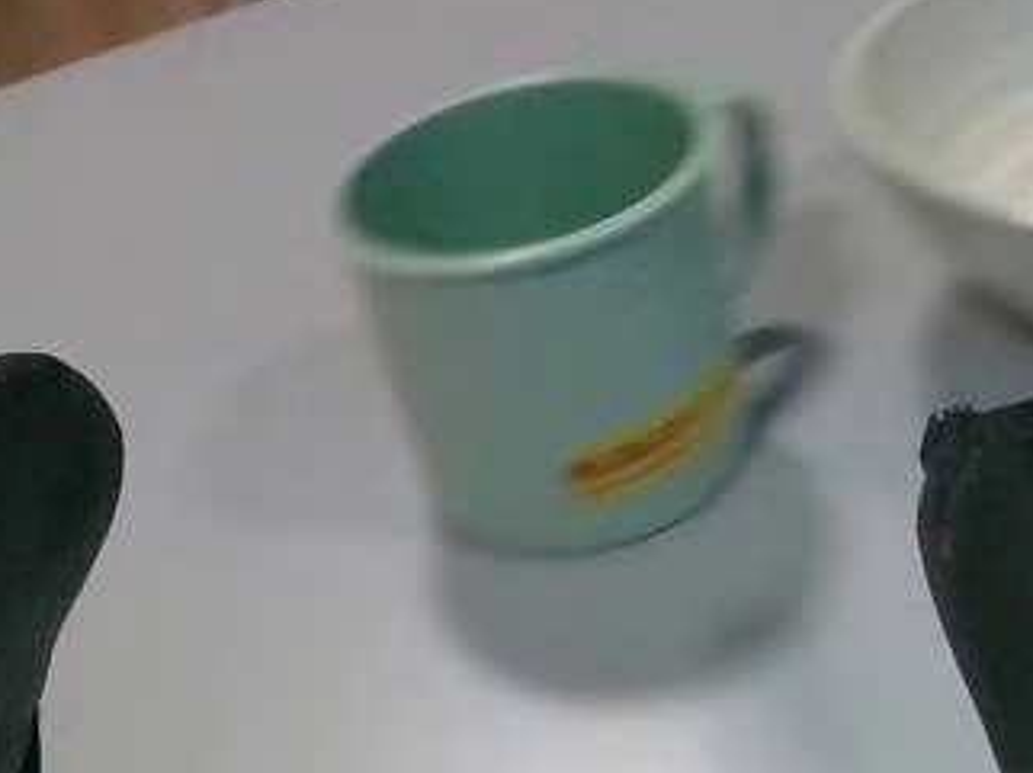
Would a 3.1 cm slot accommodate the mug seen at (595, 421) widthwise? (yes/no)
No.
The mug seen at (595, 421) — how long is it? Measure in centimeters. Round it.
About 11 cm.
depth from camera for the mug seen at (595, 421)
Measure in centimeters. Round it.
About 26 cm.
